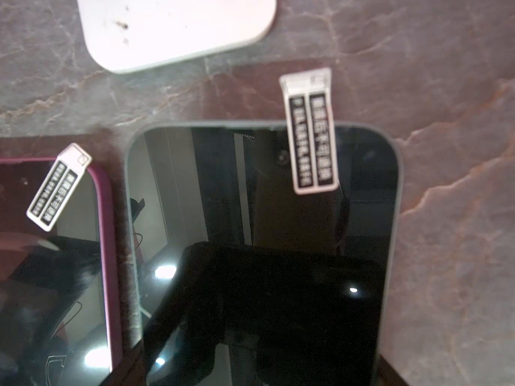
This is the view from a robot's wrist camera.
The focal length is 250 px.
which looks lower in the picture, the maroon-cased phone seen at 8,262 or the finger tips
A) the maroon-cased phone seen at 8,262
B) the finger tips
B
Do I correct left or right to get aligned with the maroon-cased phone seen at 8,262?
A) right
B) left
B
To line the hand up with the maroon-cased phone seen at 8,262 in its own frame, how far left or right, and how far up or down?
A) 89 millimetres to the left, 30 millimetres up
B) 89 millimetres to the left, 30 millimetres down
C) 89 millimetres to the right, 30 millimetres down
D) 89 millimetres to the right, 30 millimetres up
A
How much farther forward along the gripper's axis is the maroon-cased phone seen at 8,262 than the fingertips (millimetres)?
12 millimetres.
